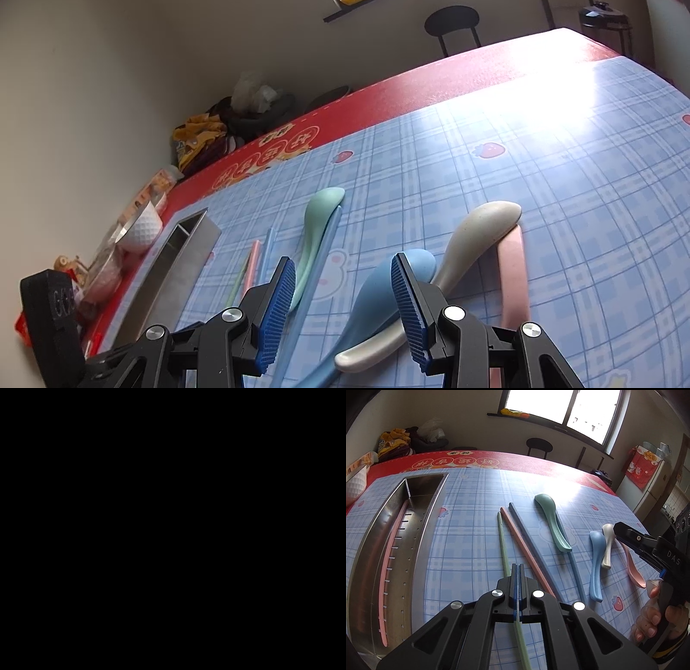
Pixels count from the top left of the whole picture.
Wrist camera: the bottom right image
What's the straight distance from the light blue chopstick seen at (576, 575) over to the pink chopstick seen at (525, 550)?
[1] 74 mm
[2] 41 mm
1
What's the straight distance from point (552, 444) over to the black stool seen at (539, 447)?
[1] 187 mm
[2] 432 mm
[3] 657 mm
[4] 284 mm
1
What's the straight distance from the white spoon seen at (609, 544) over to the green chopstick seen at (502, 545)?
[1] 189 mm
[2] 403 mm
1
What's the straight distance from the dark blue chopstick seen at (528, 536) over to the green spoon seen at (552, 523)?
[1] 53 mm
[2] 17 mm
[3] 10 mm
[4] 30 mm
1
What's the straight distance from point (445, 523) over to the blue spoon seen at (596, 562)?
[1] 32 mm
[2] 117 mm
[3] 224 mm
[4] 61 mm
3
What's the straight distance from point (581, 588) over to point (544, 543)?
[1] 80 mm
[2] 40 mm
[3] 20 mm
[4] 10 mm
1
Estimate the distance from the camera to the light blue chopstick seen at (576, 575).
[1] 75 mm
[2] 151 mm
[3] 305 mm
2
